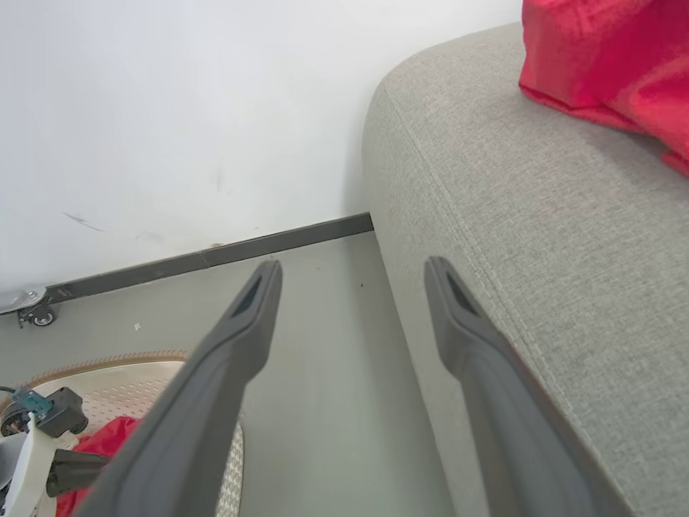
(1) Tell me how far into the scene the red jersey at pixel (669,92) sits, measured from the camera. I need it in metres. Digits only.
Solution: 0.163
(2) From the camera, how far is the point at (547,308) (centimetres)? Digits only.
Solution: 16.8
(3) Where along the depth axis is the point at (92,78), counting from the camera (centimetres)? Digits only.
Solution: 42.4
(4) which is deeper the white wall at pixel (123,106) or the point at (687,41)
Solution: white wall at pixel (123,106)
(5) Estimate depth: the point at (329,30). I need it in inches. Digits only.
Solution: 16.8
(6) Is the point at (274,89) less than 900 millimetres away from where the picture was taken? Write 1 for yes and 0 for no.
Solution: 1
